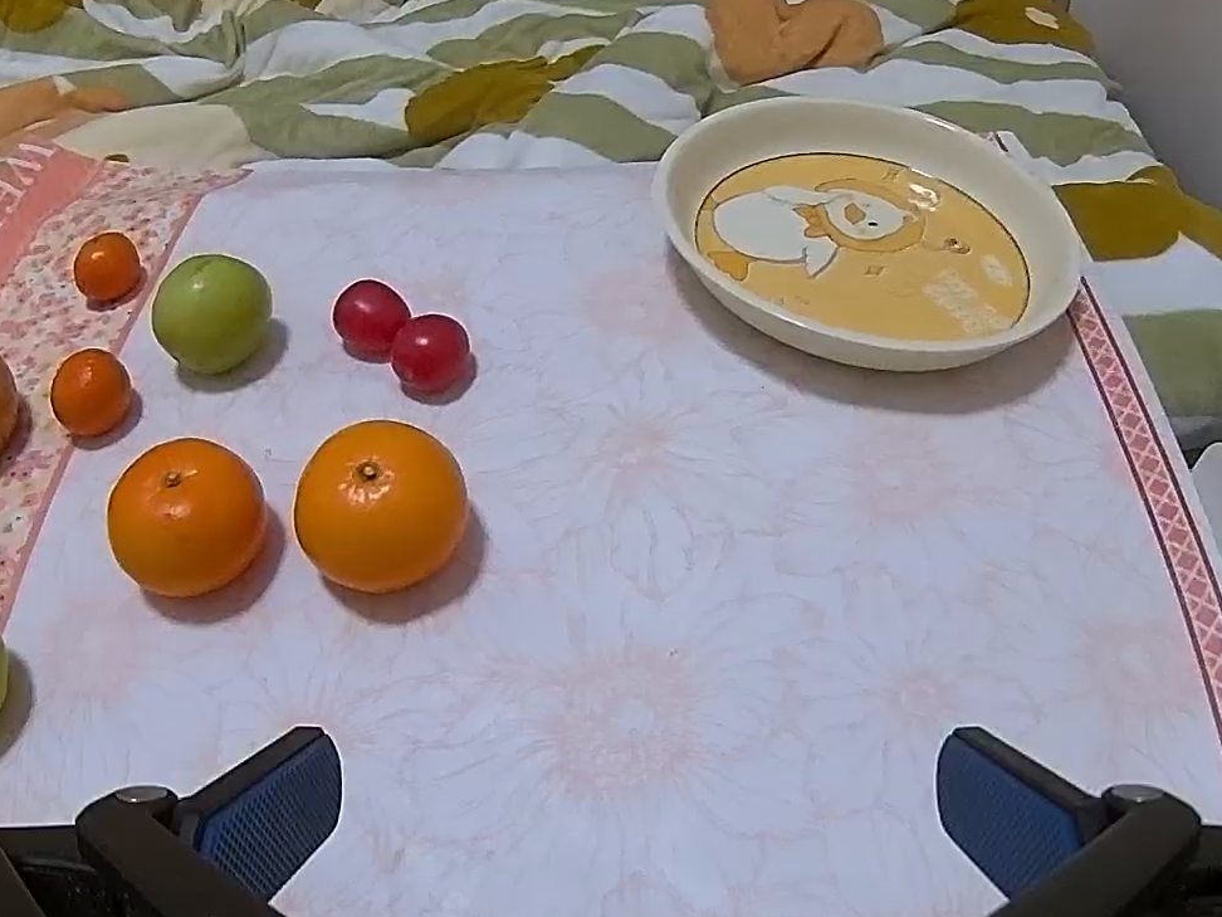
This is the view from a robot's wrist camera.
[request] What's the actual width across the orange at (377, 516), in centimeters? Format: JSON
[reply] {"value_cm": 6}
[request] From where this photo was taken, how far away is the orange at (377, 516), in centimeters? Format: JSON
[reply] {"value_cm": 29}
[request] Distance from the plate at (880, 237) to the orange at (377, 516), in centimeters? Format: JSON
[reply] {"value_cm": 28}
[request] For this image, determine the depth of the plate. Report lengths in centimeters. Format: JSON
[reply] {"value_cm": 43}
